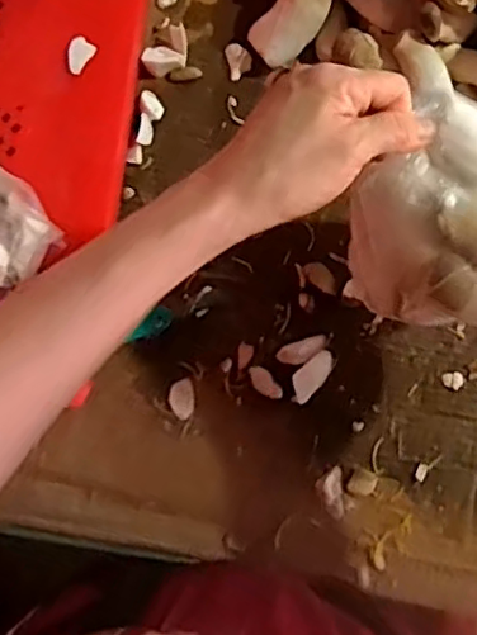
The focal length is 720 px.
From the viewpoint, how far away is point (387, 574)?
0.53 m

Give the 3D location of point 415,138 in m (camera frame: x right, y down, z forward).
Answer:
(0.089, -0.089, 0.346)

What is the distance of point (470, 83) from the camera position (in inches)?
20.96

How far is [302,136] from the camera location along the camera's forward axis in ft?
1.04

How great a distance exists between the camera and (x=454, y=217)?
13.66 inches

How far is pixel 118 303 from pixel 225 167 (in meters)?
0.07

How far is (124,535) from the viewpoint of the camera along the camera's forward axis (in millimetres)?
553

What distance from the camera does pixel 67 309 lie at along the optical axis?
0.33m

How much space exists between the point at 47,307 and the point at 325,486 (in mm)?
270

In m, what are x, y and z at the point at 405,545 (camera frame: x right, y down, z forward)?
(0.116, 0.149, 0.521)

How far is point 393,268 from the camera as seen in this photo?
380mm

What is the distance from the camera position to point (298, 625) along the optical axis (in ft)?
1.41

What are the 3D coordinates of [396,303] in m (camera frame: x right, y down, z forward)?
(0.085, -0.008, 0.387)

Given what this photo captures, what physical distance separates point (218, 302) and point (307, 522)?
0.547 feet

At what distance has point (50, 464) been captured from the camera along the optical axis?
56.3 cm

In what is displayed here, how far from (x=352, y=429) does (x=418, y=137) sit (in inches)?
10.05
